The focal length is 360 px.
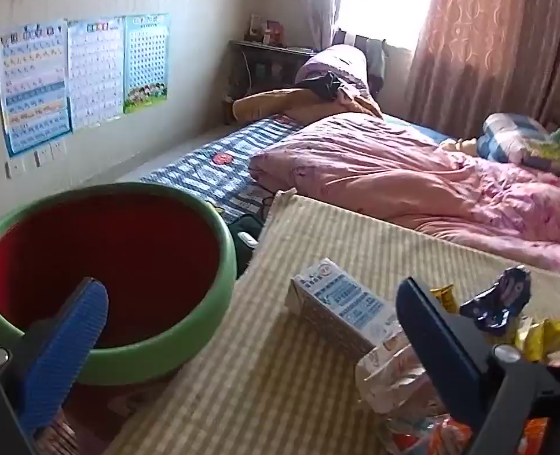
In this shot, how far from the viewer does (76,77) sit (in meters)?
1.356

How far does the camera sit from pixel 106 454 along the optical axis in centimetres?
18.5

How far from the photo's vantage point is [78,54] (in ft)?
4.296

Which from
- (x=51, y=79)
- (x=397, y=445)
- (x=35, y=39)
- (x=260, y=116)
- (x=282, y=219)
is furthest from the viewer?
(x=260, y=116)

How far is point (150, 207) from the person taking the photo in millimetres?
357

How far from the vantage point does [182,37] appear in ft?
6.439

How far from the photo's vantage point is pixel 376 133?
1321 mm

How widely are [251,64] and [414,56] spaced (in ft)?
4.375

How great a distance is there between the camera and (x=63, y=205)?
31.4cm

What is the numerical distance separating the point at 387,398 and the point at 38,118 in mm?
1637

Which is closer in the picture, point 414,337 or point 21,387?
point 21,387

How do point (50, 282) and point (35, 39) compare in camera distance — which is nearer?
point (50, 282)

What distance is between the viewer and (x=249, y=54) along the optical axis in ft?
8.759

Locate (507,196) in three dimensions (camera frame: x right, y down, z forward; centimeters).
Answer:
(90.8, -9.1, 120.8)

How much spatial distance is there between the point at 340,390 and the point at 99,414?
203mm

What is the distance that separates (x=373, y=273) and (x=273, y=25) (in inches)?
111.47

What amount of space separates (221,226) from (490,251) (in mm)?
777

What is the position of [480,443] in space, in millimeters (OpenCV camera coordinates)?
(35, 39, 47)

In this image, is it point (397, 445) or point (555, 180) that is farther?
point (555, 180)

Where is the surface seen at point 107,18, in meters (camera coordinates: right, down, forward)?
(-0.833, -0.997, 1.361)

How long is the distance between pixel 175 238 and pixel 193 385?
0.172 metres

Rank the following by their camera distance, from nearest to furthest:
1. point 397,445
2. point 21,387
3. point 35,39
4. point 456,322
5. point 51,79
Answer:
point 21,387 → point 456,322 → point 397,445 → point 35,39 → point 51,79

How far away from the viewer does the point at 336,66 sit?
6.859 ft
